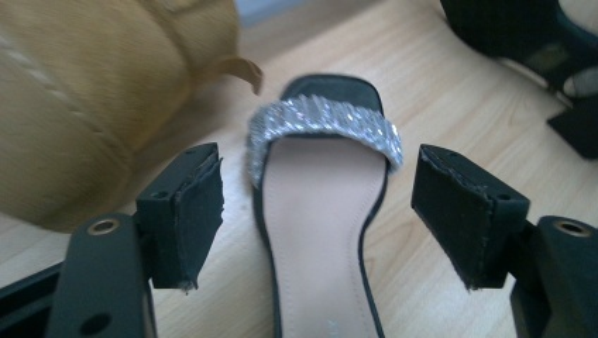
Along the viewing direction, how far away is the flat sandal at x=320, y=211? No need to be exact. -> 18cm
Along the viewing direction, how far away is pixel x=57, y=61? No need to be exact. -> 11cm
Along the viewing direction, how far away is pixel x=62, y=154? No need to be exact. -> 11cm
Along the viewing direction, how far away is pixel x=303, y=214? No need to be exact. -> 17cm
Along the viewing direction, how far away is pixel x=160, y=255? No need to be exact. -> 8cm
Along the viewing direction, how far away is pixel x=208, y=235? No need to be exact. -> 9cm
